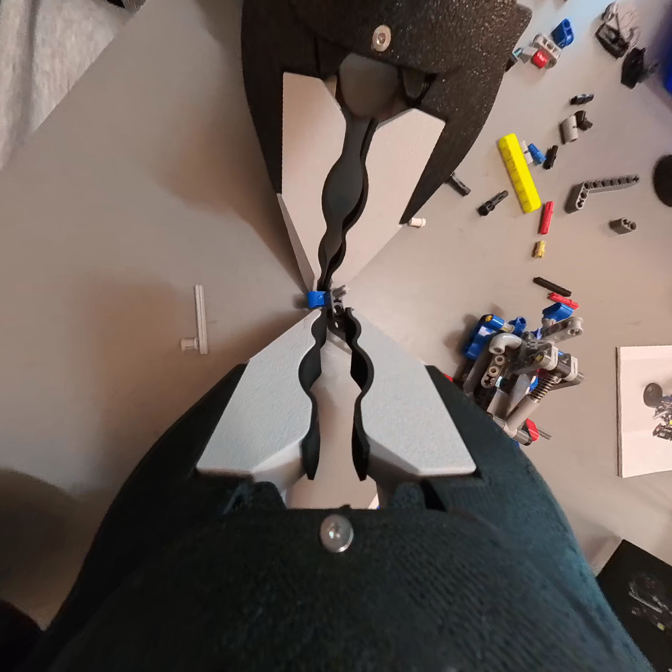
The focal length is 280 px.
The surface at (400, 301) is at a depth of 18.9 centimeters.
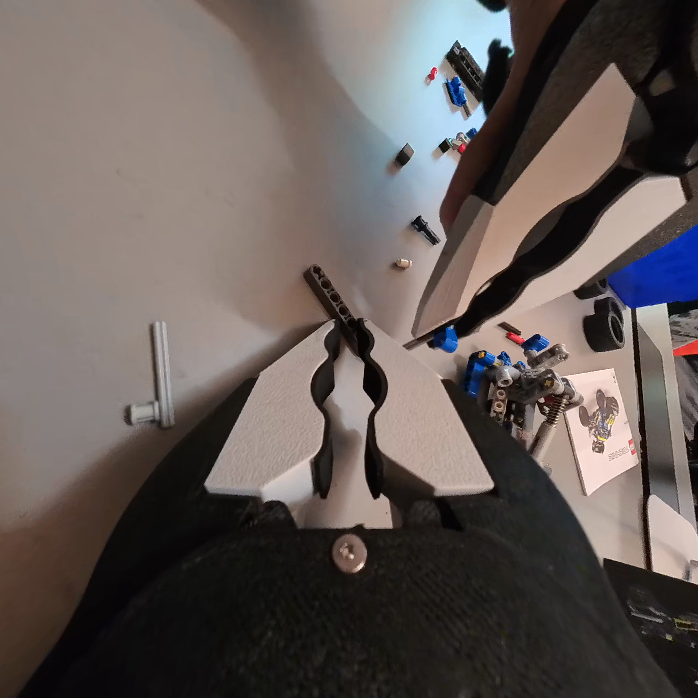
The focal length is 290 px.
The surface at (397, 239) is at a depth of 19.7 centimeters.
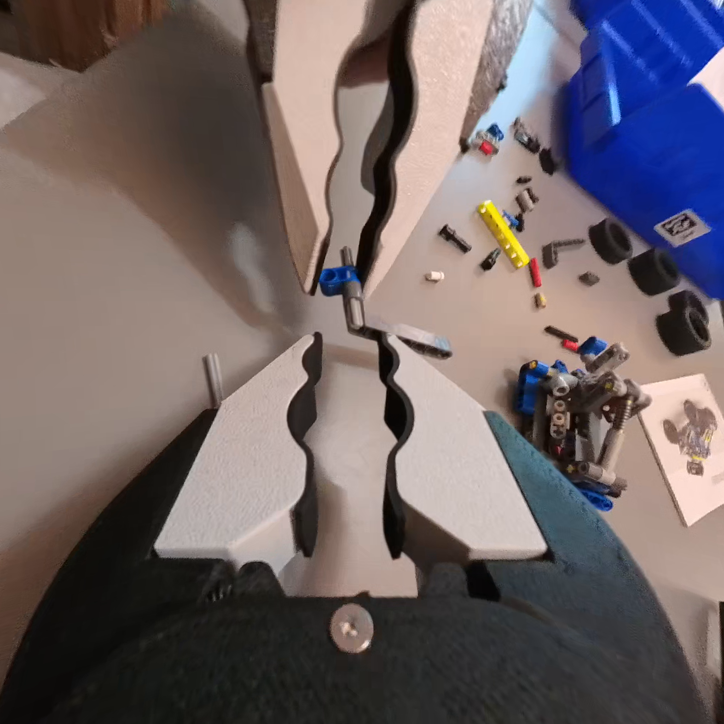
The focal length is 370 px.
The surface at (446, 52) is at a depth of 12.1 centimeters.
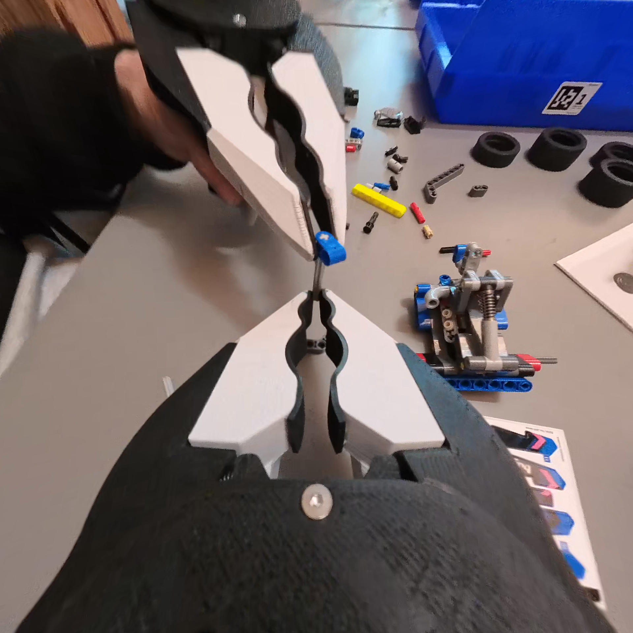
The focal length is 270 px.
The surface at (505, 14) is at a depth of 23.1 centimeters.
